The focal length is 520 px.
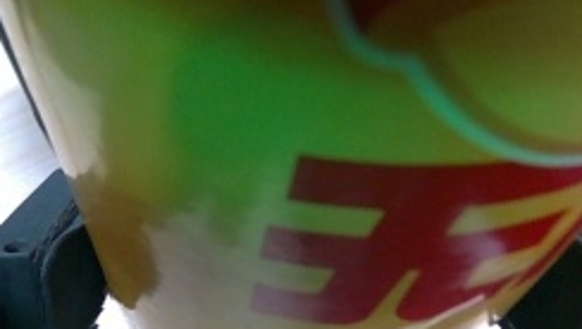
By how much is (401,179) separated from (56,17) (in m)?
0.031

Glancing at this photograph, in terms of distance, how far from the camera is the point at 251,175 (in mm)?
44

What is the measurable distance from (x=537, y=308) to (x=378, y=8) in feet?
0.234

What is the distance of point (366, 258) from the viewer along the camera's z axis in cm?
5.2

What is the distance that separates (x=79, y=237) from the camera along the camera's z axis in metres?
0.076

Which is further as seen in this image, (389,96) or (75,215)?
(75,215)

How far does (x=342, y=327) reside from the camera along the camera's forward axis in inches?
2.44

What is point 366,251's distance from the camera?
0.168ft

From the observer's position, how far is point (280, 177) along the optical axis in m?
0.044

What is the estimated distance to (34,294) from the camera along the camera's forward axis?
0.067m

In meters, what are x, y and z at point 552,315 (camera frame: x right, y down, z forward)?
(0.040, 0.024, 0.084)

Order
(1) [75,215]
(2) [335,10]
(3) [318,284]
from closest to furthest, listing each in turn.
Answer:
(2) [335,10] < (3) [318,284] < (1) [75,215]

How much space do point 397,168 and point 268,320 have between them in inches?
1.09

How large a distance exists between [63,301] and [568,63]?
0.223ft

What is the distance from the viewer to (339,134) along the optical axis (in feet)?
0.135

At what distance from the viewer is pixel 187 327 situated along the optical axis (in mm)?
67

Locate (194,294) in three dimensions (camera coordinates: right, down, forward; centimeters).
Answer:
(-1.1, 1.5, 6.0)

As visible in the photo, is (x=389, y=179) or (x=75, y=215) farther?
(x=75, y=215)

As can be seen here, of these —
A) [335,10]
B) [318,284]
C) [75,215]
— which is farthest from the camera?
[75,215]

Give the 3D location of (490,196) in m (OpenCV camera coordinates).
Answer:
(0.018, 0.003, 0.048)

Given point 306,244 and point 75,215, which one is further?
point 75,215
